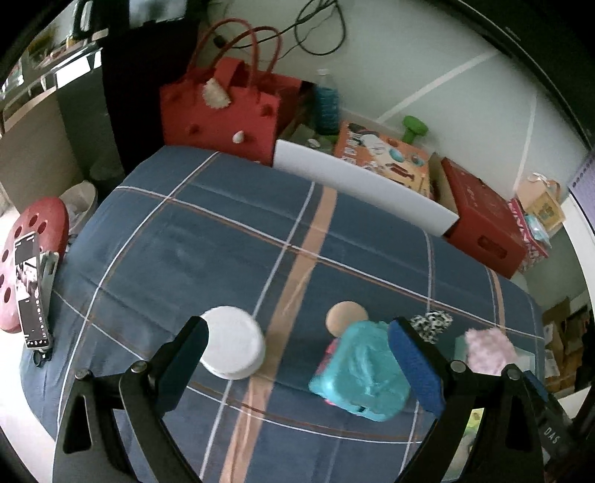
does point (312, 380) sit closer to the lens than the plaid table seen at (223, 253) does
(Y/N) Y
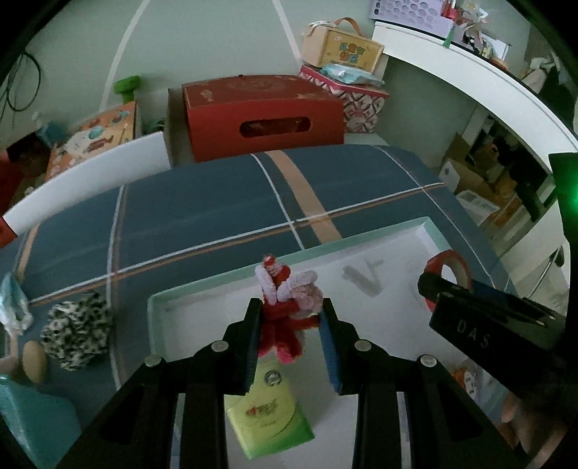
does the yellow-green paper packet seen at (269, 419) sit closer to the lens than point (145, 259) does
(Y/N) Y
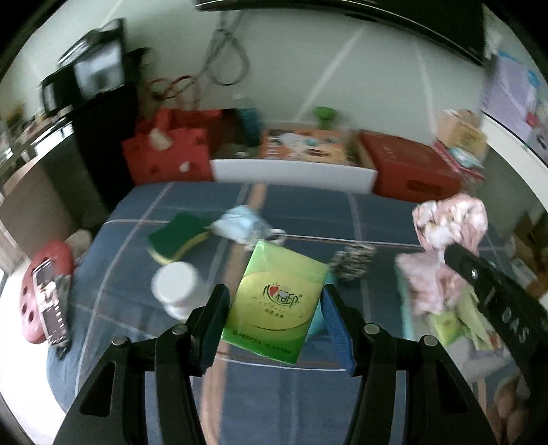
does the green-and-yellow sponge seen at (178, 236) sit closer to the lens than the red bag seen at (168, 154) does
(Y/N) Y
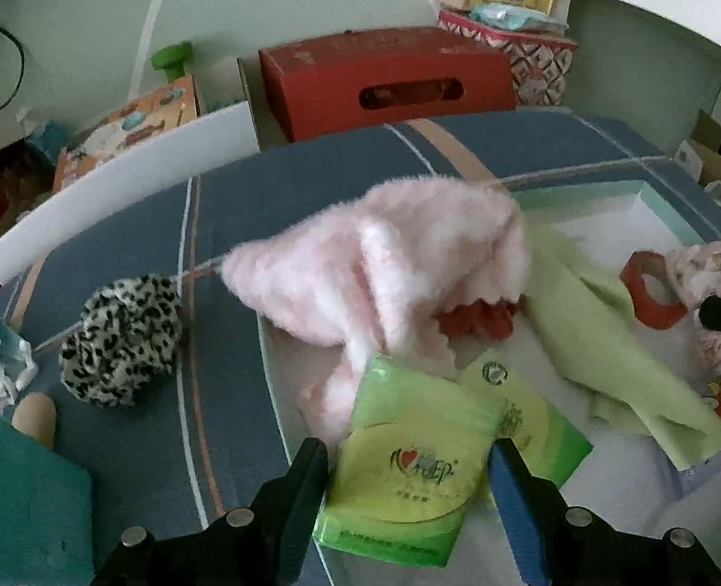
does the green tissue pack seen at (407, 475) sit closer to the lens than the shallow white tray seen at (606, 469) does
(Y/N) Y
